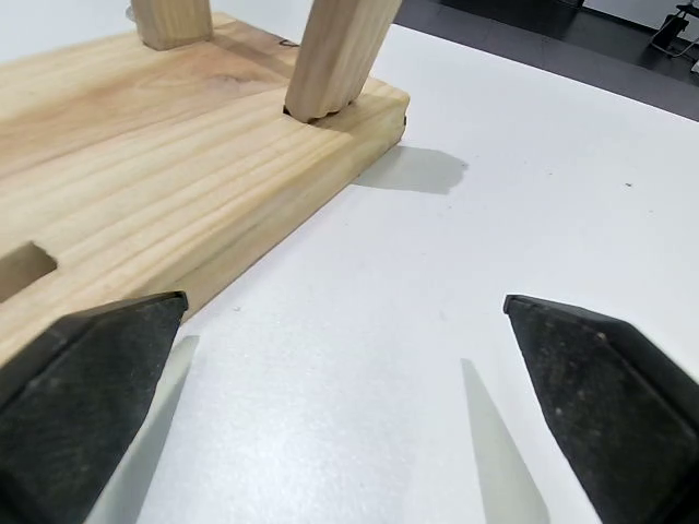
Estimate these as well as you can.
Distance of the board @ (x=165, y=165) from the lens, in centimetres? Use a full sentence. The board @ (x=165, y=165) lies at roughly 11.3 centimetres from the camera.
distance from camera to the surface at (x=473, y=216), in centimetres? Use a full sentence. From the lens, the surface at (x=473, y=216) is about 16.3 centimetres away.
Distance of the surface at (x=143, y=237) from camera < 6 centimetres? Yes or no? No
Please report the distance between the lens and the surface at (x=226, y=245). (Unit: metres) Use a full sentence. In this image, the depth of the surface at (x=226, y=245) is roughly 0.108 metres.
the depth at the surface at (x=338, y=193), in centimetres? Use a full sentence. The z-distance from the camera to the surface at (x=338, y=193) is 15.8 centimetres.
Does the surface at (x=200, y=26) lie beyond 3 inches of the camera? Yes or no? Yes
